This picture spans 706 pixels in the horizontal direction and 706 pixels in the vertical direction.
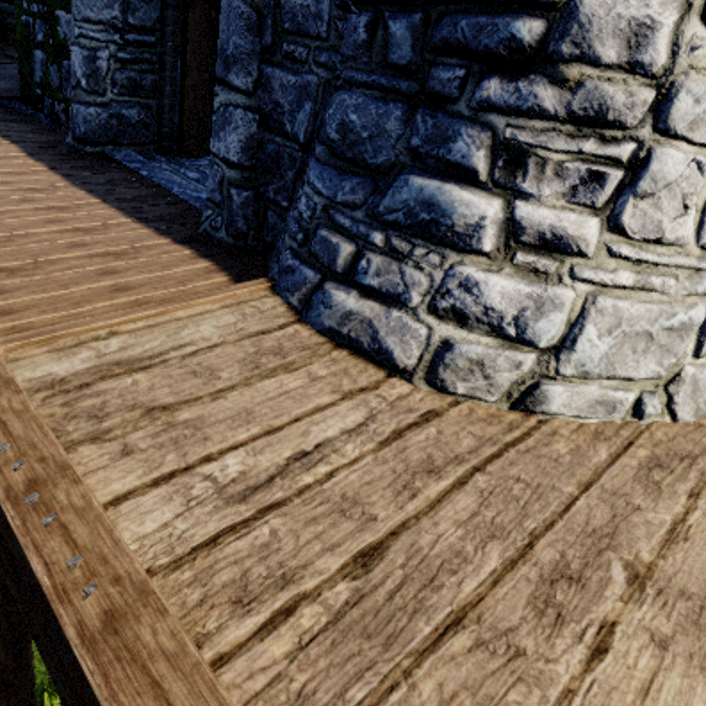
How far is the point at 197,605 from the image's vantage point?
2176mm

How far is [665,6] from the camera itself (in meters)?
2.66

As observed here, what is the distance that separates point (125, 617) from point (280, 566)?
0.59 metres

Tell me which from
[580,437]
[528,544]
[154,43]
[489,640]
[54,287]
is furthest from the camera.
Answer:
[154,43]

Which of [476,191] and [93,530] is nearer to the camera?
[93,530]

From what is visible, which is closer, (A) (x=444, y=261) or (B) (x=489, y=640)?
(B) (x=489, y=640)

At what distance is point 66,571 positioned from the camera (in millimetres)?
2140

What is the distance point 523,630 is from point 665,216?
223 centimetres

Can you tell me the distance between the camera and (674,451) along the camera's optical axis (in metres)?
3.56

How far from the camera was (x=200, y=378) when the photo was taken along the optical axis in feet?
10.8

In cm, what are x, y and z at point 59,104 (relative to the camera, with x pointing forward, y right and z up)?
(787, -437, 370)

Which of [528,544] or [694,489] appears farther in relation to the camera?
[694,489]

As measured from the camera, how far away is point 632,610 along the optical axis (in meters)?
2.54

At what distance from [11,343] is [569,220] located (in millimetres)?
3207

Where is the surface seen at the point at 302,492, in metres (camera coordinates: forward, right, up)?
(2.73, -0.24, -0.62)

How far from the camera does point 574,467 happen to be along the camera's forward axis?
3.26 meters

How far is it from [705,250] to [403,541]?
2.42m

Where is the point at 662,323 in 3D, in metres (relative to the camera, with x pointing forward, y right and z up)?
(3.41, 1.79, 0.19)

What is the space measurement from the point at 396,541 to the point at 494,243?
174 centimetres

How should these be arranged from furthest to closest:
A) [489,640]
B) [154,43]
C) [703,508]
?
[154,43] > [703,508] > [489,640]

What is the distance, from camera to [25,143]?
7181 mm

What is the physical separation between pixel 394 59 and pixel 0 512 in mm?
3314

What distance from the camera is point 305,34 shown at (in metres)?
4.26
